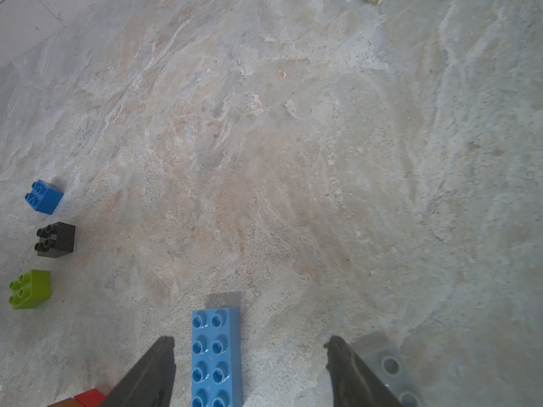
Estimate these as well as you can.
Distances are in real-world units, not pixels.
Measured point to point, the spot at (274, 65) and the spot at (386, 352) are 26 cm apart.
From where the picture was taken, the spot at (274, 65) is about 25 cm away.
Relative to the camera, the spot at (460, 270) sits at a depth of 15 cm.
The distance from the camera to the spot at (386, 352) is 15 cm.
In camera coordinates, the spot at (132, 330) has a depth of 20 cm.
